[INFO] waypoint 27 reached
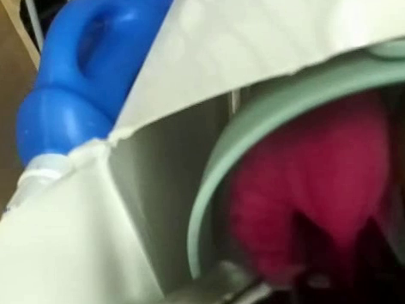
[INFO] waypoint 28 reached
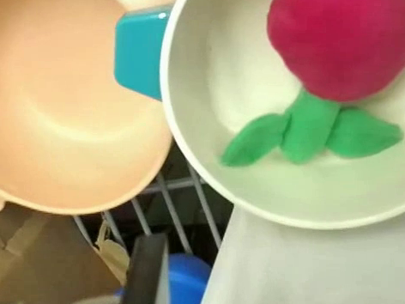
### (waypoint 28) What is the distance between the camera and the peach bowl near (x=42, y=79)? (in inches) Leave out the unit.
12.8

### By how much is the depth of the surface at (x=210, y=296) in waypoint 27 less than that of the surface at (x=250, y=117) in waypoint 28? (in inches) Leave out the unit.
6.5

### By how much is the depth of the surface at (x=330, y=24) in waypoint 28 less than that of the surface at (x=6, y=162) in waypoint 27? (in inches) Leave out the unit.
1.6

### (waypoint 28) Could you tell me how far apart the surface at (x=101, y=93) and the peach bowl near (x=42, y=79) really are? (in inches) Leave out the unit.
1.2

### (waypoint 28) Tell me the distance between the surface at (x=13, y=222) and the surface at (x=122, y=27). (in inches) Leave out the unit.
5.7

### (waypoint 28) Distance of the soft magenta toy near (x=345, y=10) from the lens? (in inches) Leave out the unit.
9.2

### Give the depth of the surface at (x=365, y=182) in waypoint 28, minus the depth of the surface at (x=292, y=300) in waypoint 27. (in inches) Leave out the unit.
6.3

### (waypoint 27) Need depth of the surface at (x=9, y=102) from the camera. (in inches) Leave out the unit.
11.1

